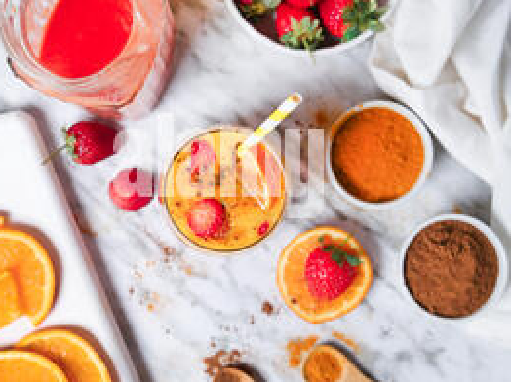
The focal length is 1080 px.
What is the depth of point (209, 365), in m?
0.746
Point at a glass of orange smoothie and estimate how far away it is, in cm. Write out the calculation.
Position in the image: (223, 191)
Endpoints: (209, 129), (238, 250)
Size in pixels = sqrt((238 - 209)^2 + (250 - 129)^2) = 124 px
Real size ≈ 8.0 cm
Depth = focal length * real size / size in pixels = 1080 * 8.0 / 124 = 69.7 cm
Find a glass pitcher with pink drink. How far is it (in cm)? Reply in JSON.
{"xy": [80, 26], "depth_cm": 64.9}
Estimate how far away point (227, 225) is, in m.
0.695
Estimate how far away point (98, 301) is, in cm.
73.5
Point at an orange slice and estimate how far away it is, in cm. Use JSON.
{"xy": [78, 377], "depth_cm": 73.2}
